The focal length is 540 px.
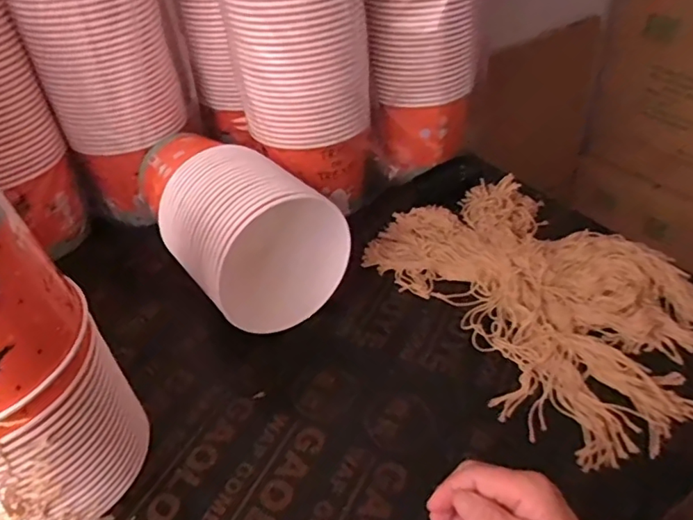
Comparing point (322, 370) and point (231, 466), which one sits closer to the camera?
point (231, 466)

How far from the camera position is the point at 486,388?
0.539 metres

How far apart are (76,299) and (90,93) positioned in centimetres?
34.1

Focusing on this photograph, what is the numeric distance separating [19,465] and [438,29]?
0.640 meters

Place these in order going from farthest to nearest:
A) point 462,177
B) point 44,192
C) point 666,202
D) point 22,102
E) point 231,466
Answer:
point 666,202, point 462,177, point 44,192, point 22,102, point 231,466

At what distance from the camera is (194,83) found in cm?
76.4

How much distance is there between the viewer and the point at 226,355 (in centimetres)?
59.2

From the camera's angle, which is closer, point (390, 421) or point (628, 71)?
point (390, 421)

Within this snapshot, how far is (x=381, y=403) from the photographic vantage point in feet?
1.741

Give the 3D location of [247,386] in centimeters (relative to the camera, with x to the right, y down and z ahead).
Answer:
(-10.3, 13.2, 55.8)

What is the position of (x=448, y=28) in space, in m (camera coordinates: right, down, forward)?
(0.128, -0.292, 0.681)

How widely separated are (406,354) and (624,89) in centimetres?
105.9

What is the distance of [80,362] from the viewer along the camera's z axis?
413 mm

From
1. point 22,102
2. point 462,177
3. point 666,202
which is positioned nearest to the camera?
point 22,102

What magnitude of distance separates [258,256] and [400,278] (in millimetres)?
197

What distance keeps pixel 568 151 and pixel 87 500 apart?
4.680 ft

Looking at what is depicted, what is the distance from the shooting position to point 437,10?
2.195 ft

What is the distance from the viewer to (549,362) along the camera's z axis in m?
0.543

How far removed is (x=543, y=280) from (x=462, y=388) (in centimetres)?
16.4

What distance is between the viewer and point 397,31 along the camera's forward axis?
0.696 meters

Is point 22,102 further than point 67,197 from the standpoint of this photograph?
No

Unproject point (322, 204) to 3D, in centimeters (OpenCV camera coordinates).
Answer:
(-2.5, -5.8, 55.8)

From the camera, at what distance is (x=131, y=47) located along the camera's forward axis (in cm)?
63.6
